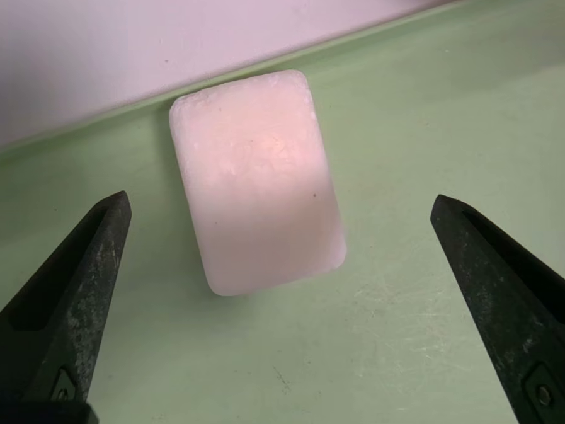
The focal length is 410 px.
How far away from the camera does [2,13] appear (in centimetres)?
18.7

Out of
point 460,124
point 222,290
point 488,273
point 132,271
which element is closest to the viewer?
point 488,273

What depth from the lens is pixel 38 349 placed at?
0.066 meters

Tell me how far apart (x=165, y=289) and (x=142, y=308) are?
1.5 centimetres

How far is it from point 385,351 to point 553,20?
0.185 meters

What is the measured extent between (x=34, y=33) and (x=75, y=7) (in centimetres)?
2.3

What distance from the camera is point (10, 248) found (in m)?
0.181

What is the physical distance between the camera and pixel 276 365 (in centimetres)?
19.5

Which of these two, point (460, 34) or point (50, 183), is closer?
point (50, 183)

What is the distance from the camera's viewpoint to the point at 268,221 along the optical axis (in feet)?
0.546

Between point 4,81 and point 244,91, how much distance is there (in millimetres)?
119

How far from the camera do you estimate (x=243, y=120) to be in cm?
16.6

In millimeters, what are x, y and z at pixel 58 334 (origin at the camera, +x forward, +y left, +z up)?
(70, 41, -22)

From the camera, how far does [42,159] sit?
0.183 meters

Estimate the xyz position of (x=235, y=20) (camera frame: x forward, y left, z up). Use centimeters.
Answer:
(19.8, 2.3, 9.3)

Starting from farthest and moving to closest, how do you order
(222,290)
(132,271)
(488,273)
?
1. (132,271)
2. (222,290)
3. (488,273)

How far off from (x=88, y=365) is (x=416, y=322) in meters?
0.160

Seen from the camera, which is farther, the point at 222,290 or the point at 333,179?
the point at 333,179

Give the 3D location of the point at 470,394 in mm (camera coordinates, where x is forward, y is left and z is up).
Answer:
(205, -92, -90)

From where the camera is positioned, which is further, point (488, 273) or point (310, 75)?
point (310, 75)

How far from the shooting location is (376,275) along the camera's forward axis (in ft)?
0.660

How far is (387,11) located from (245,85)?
9.0 centimetres

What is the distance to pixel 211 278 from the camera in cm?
16.5
